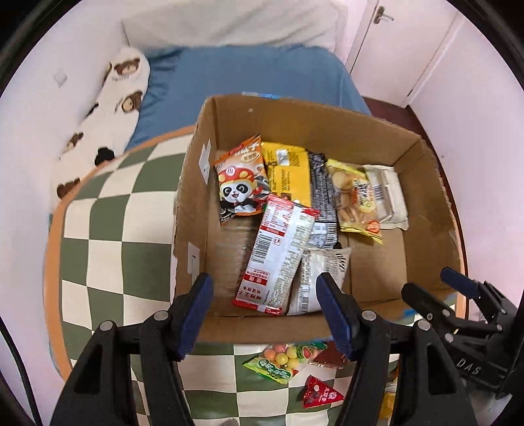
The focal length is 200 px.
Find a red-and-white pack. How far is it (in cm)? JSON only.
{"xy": [278, 252], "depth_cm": 21.9}
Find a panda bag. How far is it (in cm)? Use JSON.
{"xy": [242, 183], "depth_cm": 23.5}
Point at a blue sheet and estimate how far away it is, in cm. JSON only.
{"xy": [248, 75], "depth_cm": 83.8}
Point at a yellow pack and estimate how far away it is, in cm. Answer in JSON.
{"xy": [290, 170], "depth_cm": 24.1}
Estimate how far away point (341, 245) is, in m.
0.261
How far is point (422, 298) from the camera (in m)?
0.105
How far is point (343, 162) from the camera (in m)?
0.302
